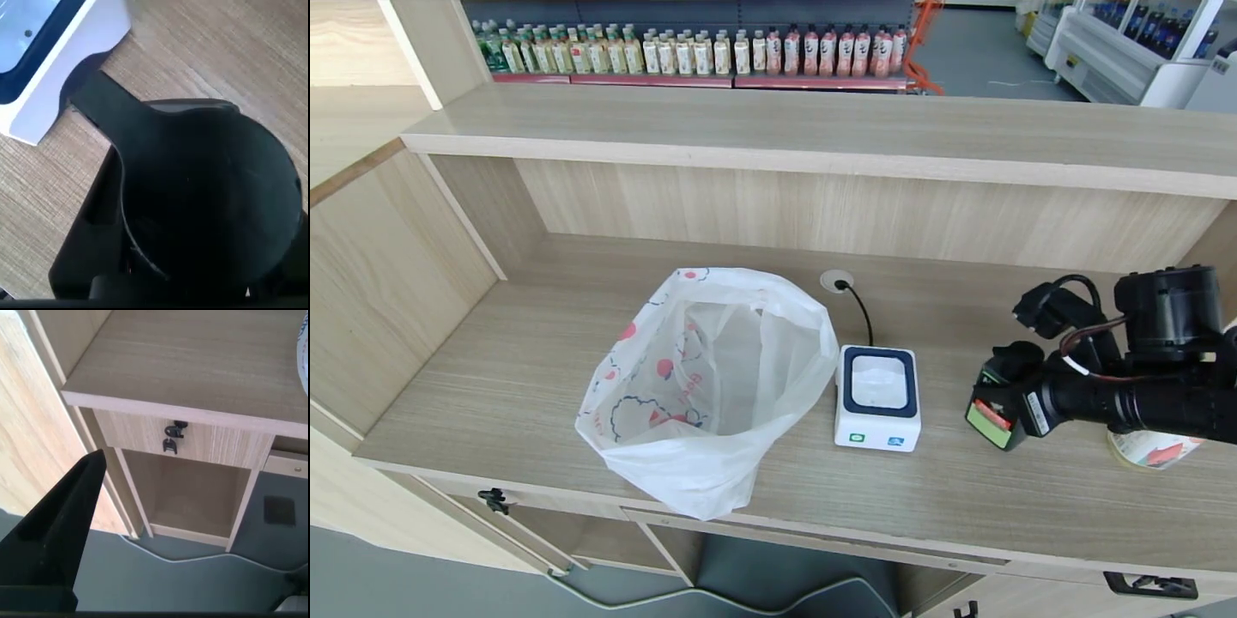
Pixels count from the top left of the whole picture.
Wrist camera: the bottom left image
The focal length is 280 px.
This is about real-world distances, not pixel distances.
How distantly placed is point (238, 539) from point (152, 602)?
365 mm

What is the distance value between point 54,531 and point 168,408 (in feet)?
1.11

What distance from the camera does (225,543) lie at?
3.054ft

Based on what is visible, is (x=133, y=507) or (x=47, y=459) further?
(x=133, y=507)

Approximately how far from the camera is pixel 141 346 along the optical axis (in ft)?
1.59

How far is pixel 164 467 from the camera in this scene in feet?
3.31

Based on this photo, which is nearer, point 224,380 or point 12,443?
point 224,380

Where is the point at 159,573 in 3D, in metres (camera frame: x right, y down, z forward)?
(0.019, 0.377, 0.963)

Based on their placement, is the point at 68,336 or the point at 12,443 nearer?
the point at 68,336

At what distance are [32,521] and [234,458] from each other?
0.44 m

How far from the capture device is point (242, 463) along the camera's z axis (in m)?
0.50

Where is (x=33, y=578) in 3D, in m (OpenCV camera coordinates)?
(-0.031, 0.030, 0.077)

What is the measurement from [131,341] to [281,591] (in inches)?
34.06

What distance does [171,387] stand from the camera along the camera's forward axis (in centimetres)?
42.3

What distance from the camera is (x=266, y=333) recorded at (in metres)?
0.48

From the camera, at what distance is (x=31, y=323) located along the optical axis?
0.38 meters

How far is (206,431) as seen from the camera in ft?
1.46
